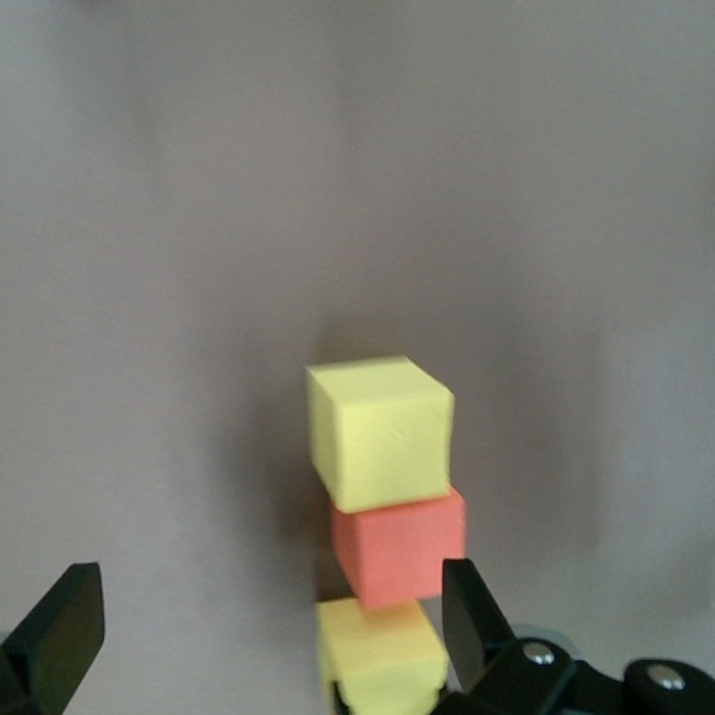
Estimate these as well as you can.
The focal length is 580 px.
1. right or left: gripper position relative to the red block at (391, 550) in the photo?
left
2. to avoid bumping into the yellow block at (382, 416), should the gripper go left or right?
left
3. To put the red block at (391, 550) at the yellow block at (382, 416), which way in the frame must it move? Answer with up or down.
up
